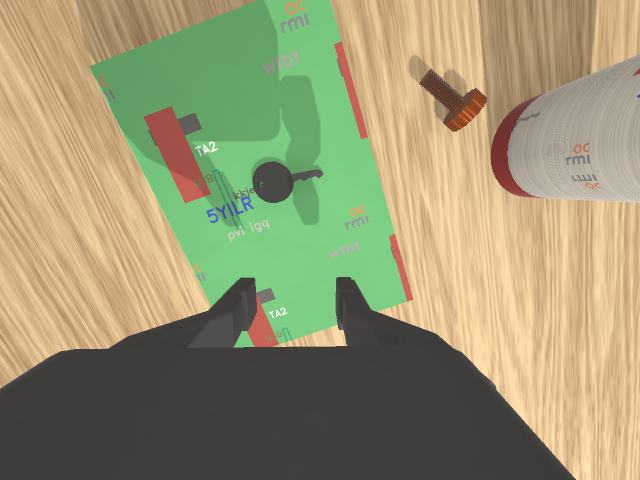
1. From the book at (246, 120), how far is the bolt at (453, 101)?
13.0 cm
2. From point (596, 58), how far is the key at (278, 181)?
23.1 cm
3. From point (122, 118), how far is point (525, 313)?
33.3 cm
